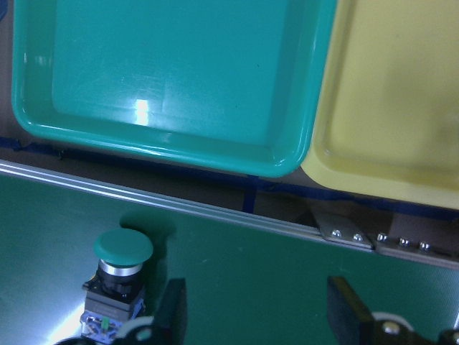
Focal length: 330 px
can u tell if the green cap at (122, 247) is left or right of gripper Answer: left
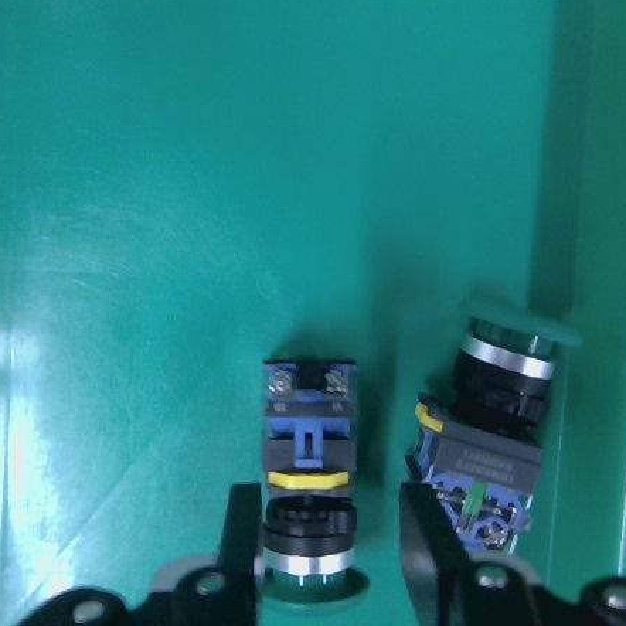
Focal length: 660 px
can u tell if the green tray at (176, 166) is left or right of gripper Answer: left
